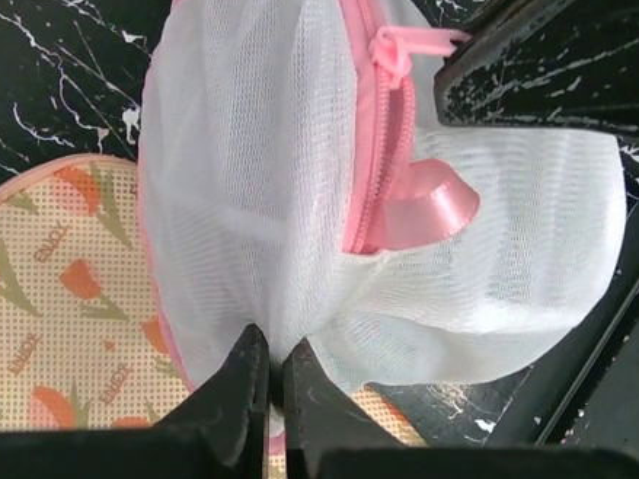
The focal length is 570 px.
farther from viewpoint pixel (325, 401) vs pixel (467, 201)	Pixel (467, 201).
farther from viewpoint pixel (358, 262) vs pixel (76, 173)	Pixel (76, 173).
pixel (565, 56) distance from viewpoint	11 centimeters.
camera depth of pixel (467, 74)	12 centimeters.
